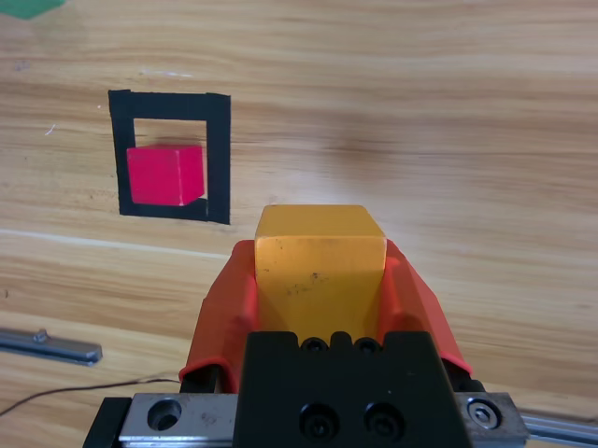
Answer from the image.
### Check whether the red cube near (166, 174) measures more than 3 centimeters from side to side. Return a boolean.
true

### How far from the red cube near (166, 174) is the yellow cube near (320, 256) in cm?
18.5 centimeters

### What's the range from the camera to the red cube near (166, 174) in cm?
26.1 centimeters

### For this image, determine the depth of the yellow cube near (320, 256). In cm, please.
11.5 centimeters

